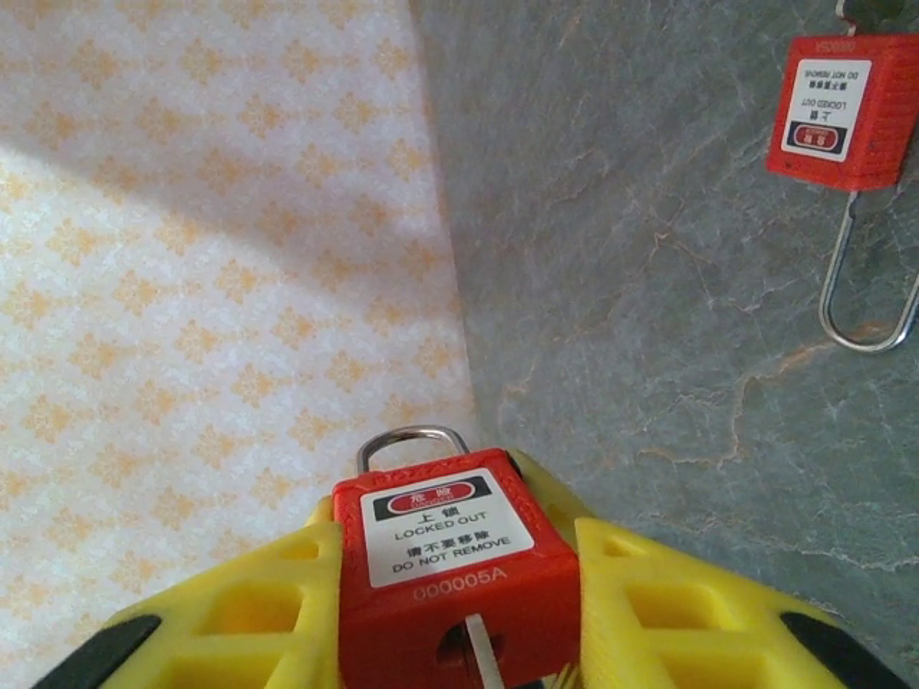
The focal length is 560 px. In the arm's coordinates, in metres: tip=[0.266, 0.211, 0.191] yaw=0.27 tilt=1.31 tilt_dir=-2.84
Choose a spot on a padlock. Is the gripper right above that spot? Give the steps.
Padlock: pixel (850, 92)
Where the gripper would land: (467, 550)
Offset right in the image ≈ -0.089 m (measured in the arm's xy plane; from this camera angle, the point appears right of the landing spot)
Offset up in the image ≈ 0.062 m
Image right, in the arm's axes = (cos(yaw), sin(yaw)) = (cos(0.27), sin(0.27)) = (0.964, 0.267)
Image up, in the arm's axes = (-sin(yaw), cos(yaw)) = (-0.267, 0.964)
Move = offset right × image right + offset up × image up = -0.089 × (0.964, 0.267) + 0.062 × (-0.267, 0.964) = (-0.102, 0.036) m
Goal = tip + move = (0.266, 0.211) + (-0.102, 0.036) = (0.164, 0.247) m
Length of the move = √((-0.102)² + 0.036²) = 0.108 m
Lined up (within 0.02 m)? 0.108 ≥ 0.02, so no
